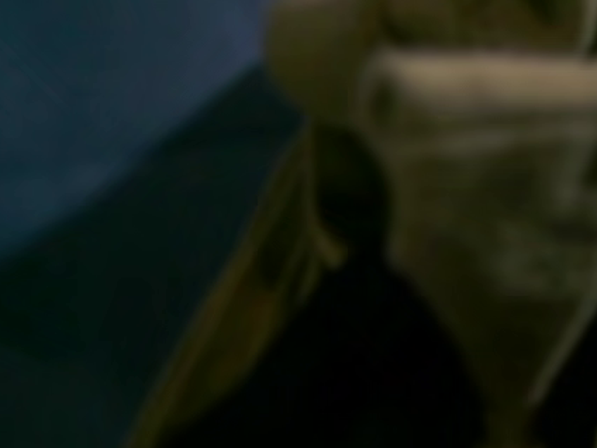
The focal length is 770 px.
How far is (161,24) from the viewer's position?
200mm

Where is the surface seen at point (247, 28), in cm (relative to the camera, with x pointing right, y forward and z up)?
(-1.0, 20.1, 4.7)

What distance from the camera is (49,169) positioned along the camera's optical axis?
196mm

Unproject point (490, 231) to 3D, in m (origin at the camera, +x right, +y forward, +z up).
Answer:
(0.023, 0.090, -0.001)

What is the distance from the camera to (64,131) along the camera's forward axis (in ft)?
0.648

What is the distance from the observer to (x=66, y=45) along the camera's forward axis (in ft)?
0.653

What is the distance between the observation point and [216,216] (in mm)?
196

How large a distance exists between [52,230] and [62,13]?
0.049 meters

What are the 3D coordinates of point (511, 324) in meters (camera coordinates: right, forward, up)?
(0.026, 0.093, -0.013)

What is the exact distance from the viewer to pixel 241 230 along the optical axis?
0.195 metres

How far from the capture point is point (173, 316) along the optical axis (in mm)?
193

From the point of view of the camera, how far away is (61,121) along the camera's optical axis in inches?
7.78

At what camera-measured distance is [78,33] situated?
0.200 metres
